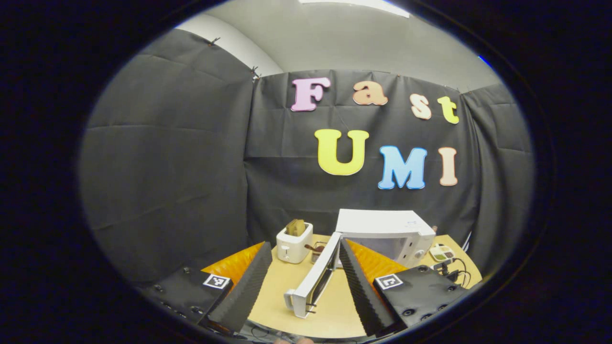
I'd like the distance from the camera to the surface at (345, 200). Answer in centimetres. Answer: That's 98.2 centimetres.
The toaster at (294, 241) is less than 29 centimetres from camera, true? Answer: no
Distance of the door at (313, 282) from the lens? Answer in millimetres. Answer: Approximately 292 millimetres.
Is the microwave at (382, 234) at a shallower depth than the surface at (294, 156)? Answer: yes
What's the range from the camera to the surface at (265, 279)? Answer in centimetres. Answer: 50.0 centimetres or so.
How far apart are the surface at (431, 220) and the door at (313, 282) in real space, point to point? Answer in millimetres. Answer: About 1120 millimetres, straight-line.
